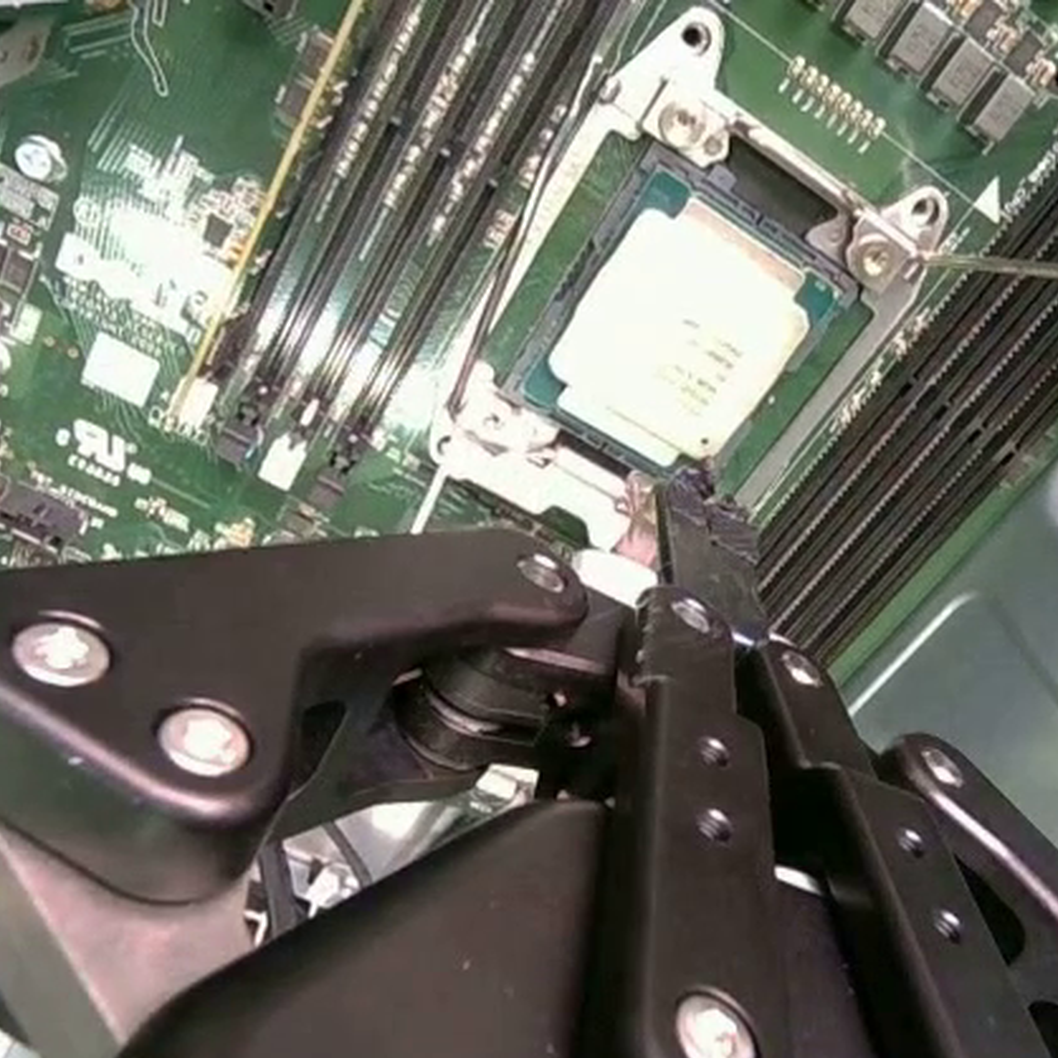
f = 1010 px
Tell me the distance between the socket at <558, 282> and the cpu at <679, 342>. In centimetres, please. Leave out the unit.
2.7

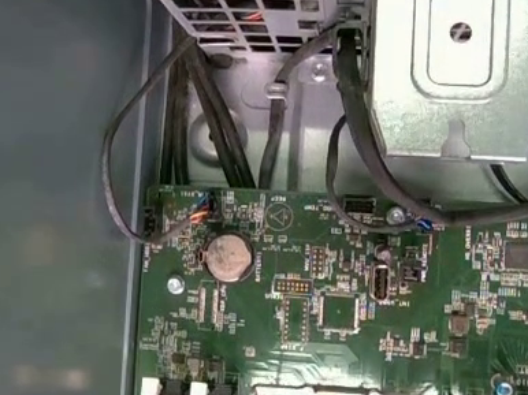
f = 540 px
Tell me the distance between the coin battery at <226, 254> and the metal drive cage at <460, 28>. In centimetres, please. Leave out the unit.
13.2

